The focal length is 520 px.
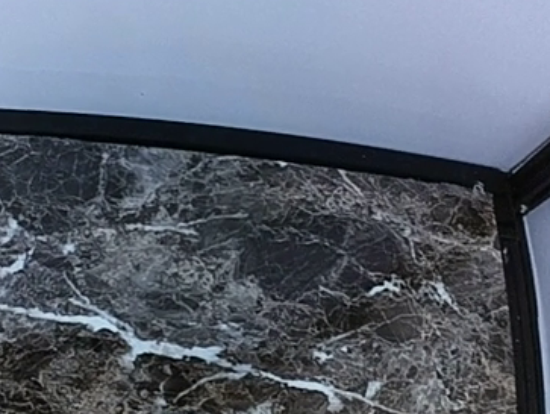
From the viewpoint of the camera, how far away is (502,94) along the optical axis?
0.373m

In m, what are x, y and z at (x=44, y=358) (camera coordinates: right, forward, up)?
(-0.139, 0.285, -0.092)

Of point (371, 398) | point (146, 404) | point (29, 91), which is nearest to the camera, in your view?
point (146, 404)

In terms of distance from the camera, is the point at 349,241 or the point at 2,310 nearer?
the point at 2,310

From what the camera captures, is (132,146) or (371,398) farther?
(132,146)

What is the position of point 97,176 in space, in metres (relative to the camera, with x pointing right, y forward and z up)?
(-0.123, 0.347, 0.022)

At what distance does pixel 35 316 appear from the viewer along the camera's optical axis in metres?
0.295

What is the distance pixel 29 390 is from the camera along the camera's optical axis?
274 millimetres

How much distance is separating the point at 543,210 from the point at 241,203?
298 mm

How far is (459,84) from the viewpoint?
1.194 ft

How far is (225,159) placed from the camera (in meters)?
0.378

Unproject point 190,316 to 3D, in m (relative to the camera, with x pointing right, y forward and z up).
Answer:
(-0.053, 0.320, -0.069)

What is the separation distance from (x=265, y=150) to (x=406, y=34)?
0.141 meters

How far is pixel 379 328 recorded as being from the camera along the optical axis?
13.70 inches

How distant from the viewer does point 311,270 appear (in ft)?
1.164

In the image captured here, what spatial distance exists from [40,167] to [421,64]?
0.911 feet

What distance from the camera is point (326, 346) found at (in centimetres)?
33.3

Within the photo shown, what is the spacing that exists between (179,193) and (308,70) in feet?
0.407

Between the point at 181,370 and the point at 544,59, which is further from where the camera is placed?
the point at 544,59

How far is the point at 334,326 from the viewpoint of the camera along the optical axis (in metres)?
0.341

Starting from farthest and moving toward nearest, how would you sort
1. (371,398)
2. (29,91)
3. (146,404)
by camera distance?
(29,91), (371,398), (146,404)

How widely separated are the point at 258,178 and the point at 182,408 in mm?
170

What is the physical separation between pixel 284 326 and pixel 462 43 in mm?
224
